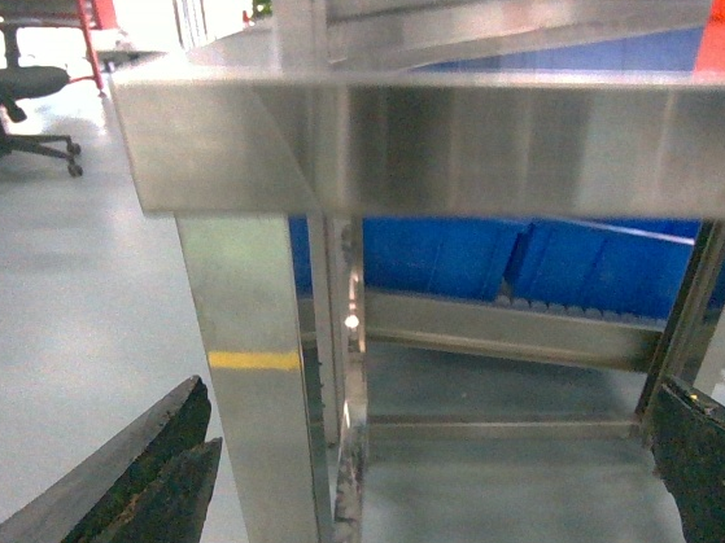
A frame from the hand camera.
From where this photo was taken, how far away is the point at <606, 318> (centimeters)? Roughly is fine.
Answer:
About 93 centimeters.
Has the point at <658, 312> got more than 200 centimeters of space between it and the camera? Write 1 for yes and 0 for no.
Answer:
0
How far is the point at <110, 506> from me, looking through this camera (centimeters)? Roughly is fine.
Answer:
About 7 centimeters.
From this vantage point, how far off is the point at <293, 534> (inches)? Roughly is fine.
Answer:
About 10 inches.
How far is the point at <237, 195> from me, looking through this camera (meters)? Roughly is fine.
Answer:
About 0.17 meters.
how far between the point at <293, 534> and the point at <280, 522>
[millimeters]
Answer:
About 8 millimeters.
